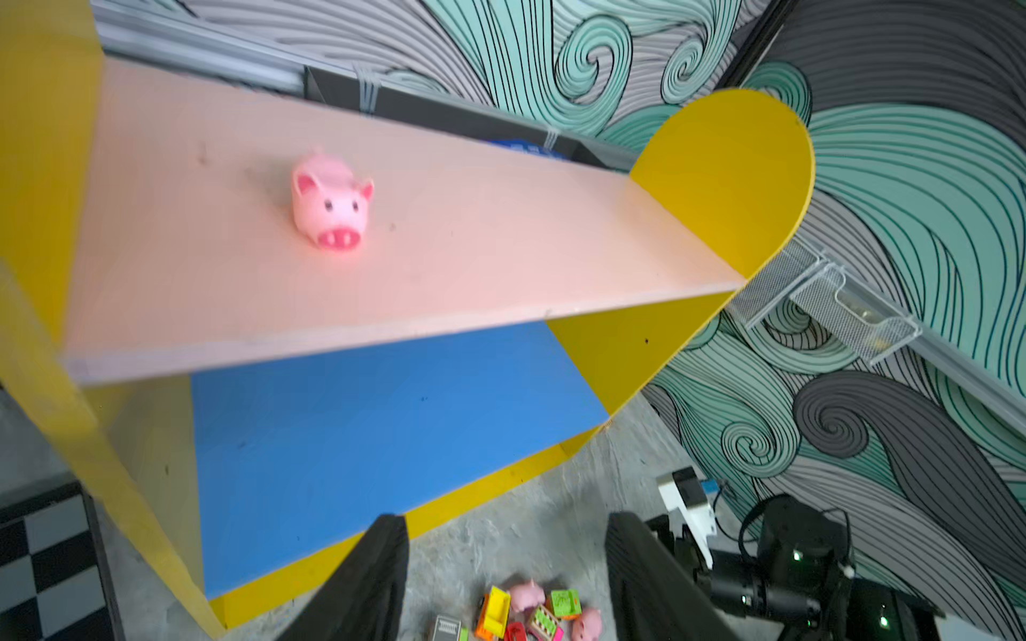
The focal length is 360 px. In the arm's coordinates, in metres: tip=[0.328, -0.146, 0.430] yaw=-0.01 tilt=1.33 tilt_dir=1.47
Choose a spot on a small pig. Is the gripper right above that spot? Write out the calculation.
Small pig: at (525, 595)
Going straight down, the gripper lands at: (482, 557)
Offset right in the image ~ 0.180 m
Offset up in the image ~ 0.090 m (measured in the arm's xy plane; from this camera angle, the point appears below the landing spot)
Image right, in the arm's axes = (cos(yaw), sin(yaw)) = (cos(-0.01), sin(-0.01)) = (1.000, -0.010)
Image up, in the arm's axes = (-sin(yaw), cos(yaw)) = (0.010, 1.000)
Move = offset right * image right + offset up * image up = 0.180 * (1.000, -0.010) + 0.090 * (0.010, 1.000) = (0.181, 0.088) m
New position = tip + move = (0.328, -0.146) + (0.181, 0.088) = (0.509, -0.058) m
Length of the move = sqrt(0.181**2 + 0.088**2) = 0.201 m
Lined up (within 0.02 m)? 0.201 >= 0.02, so no
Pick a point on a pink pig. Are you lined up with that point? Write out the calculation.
Pink pig: at (329, 196)
Going straight down, the gripper lands at: (482, 557)
Offset right in the image ~ -0.083 m
Offset up in the image ~ 0.110 m
Image right, in the arm's axes = (cos(yaw), sin(yaw)) = (cos(-0.01), sin(-0.01)) = (1.000, -0.010)
Image up, in the arm's axes = (-sin(yaw), cos(yaw)) = (0.010, 1.000)
Move = offset right * image right + offset up * image up = -0.083 * (1.000, -0.010) + 0.110 * (0.010, 1.000) = (-0.082, 0.111) m
New position = tip + move = (0.328, -0.146) + (-0.082, 0.111) = (0.246, -0.035) m
Length of the move = sqrt((-0.082)**2 + 0.111**2) = 0.138 m
Lined up (within 0.02 m)? 0.138 >= 0.02, so no
